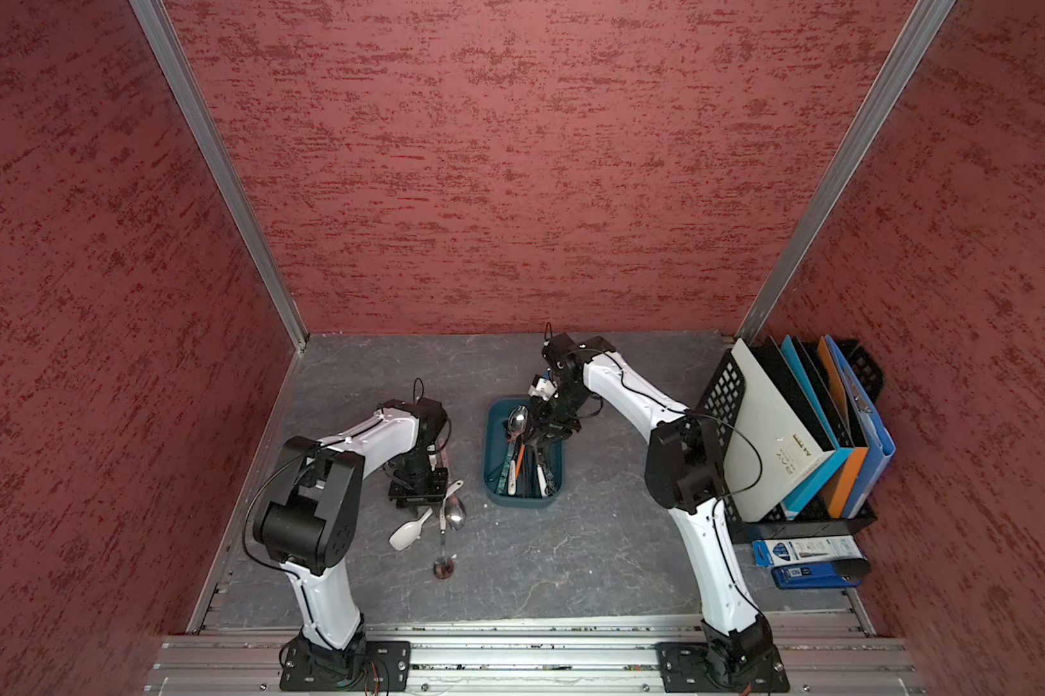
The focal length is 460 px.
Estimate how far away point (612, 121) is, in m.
0.839
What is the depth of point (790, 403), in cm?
71.7
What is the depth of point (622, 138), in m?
0.865
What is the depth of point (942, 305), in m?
0.714
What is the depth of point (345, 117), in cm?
83.8
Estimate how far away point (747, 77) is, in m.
0.790
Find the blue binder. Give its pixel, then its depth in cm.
(882, 447), 69.3 cm
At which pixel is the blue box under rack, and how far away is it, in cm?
(796, 563), 85.1 cm
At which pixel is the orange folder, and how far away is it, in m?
(838, 503), 0.811 m
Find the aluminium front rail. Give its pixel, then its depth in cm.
(443, 668), 76.4 cm
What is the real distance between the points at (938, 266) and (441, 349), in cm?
97.3
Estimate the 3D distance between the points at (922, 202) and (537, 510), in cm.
83.5
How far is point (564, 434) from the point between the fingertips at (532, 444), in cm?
8.6
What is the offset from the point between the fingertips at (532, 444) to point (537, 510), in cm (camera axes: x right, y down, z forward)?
0.8, 12.8, -3.0
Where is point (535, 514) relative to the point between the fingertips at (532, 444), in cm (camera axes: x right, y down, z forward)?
0.4, 13.6, -3.3
